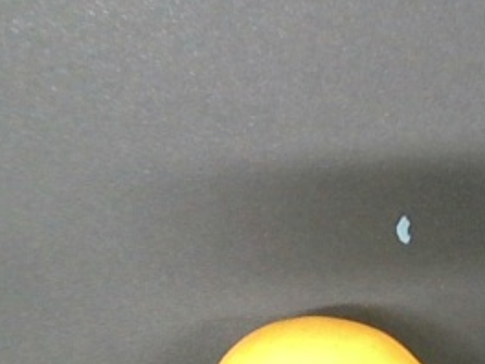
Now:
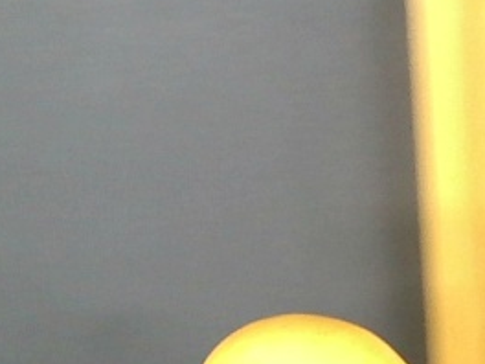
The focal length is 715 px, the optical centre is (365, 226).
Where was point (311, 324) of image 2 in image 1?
moved
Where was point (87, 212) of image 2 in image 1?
out of view
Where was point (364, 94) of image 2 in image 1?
out of view
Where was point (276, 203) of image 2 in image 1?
out of view
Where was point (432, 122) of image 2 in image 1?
out of view
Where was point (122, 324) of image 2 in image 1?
out of view
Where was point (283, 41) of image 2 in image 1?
out of view
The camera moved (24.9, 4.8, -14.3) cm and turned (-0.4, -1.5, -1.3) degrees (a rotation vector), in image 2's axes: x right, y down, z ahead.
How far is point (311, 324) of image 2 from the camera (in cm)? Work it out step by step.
Same point in image 1: it moved, so can't triangulate
Depth: about 17.4 cm
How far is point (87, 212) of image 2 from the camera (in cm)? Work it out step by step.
Same point in image 1: out of view, so can't triangulate
Depth: about 32.6 cm
